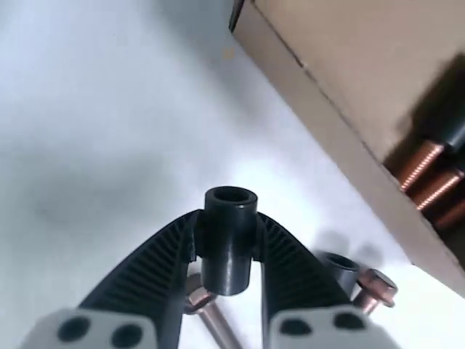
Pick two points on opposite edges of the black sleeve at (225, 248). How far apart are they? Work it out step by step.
Real size ≈ 4.2 cm
Edge pixels: (224, 295), (228, 186)
Size in pixels = sqrt((228 - 224)^2 + (295 - 186)^2) = 109 px
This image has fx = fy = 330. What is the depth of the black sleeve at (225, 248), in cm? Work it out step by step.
Depth = focal length * real size / size in pixels = 330 * 4.2 / 109 = 12.7 cm
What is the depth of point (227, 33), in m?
0.142
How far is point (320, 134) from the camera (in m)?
0.139
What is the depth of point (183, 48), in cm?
14.1
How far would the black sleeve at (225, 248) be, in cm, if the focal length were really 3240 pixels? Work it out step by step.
Depth = focal length * real size / size in pixels = 3240 * 4.2 / 109 = 124.8 cm
